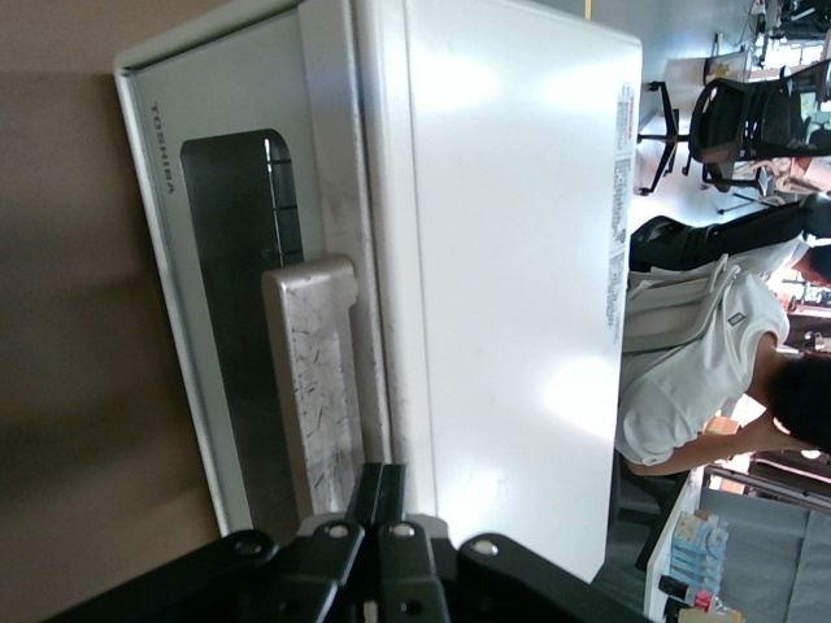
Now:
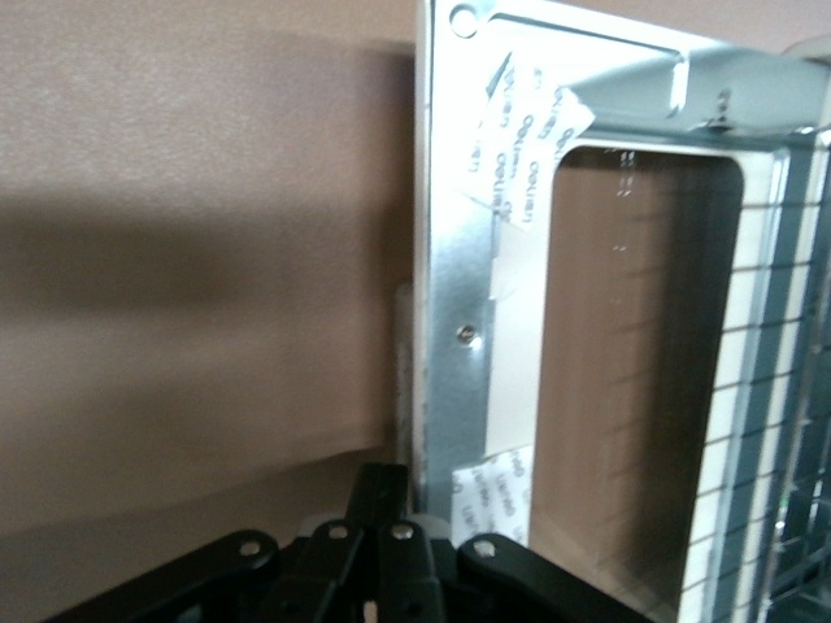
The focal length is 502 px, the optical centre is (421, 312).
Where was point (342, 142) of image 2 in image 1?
out of view
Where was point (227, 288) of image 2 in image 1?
out of view
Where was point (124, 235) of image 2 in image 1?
out of view
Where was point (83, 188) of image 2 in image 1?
out of view
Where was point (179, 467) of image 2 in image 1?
out of view
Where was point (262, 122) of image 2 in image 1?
out of view
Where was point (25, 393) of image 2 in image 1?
out of view
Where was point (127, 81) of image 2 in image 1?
out of view
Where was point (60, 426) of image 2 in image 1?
out of view
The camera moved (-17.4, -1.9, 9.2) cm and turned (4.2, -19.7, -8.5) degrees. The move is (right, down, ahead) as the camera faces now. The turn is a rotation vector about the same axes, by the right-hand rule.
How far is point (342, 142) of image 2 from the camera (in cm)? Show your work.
Match in image 1: out of view, so can't triangulate
Estimated depth ≈ 14.8 cm
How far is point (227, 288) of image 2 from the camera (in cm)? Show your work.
Match in image 1: out of view, so can't triangulate
Estimated depth ≈ 14.0 cm
